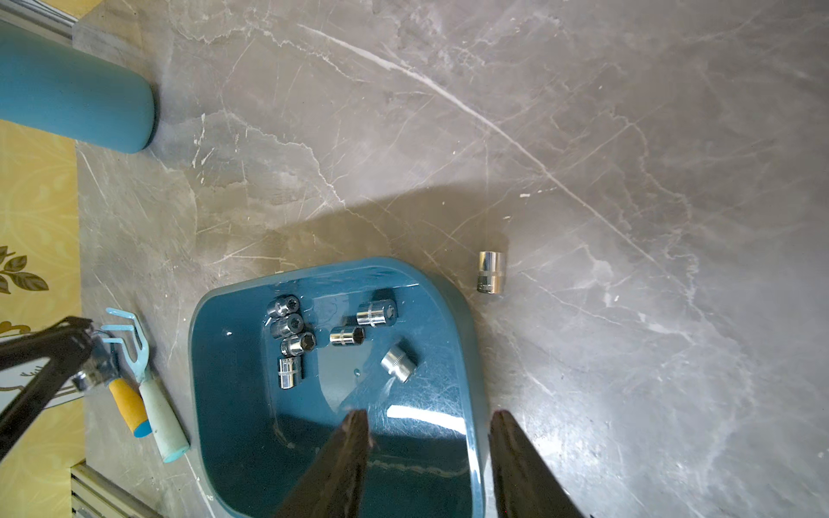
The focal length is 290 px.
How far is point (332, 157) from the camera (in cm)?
26.5
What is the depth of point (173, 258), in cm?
38.0
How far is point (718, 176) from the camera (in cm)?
15.3
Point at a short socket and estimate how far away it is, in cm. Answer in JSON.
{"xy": [349, 335], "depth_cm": 24.2}
